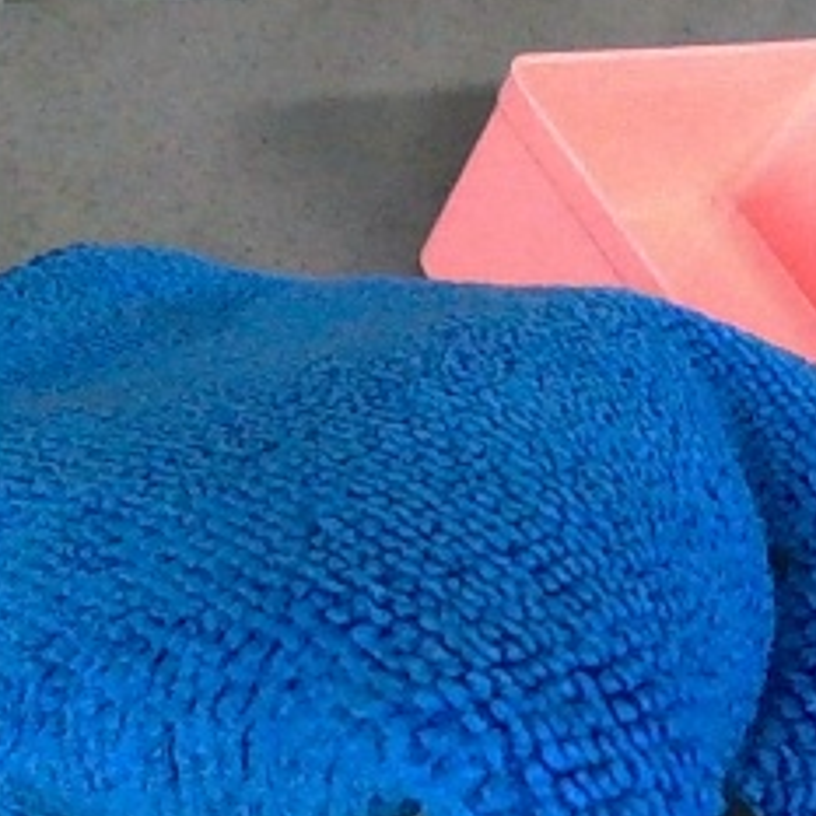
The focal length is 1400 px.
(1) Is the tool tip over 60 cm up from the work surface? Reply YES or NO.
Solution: NO
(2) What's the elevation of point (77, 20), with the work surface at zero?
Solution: 0 cm
